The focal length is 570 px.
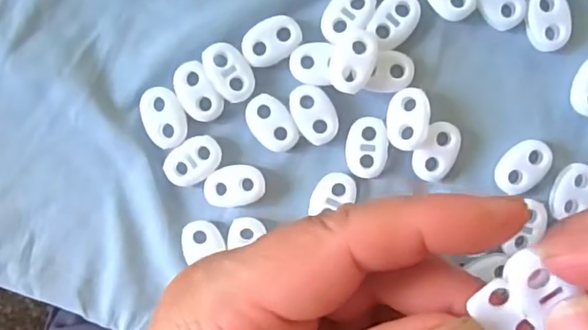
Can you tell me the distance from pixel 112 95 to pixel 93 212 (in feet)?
0.15

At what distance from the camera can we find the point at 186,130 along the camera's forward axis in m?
0.21

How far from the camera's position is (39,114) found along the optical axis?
21.2cm

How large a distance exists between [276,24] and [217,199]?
0.07 metres

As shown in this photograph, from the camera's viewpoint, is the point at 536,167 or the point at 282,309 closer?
the point at 282,309

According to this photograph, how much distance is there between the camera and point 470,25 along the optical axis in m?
0.21

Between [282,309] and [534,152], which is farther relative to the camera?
[534,152]

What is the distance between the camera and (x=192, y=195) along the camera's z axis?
214 mm

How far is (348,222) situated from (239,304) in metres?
0.03

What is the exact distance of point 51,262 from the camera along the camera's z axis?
21.8 centimetres

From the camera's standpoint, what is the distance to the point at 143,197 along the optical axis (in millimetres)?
214

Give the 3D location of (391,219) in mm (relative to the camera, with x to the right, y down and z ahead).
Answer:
(21, 12, 123)

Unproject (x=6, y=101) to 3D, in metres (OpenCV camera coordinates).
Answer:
(-0.106, -0.023, 0.211)

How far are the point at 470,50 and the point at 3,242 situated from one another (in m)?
0.19

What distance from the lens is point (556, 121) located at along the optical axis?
0.21 metres

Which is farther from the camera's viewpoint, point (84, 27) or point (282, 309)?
point (84, 27)

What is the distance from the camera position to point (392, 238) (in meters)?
0.12

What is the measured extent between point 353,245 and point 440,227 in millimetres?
19

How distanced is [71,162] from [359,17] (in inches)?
4.72

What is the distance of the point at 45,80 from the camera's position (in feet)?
0.69

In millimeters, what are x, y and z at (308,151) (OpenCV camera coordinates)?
(6, -5, 212)
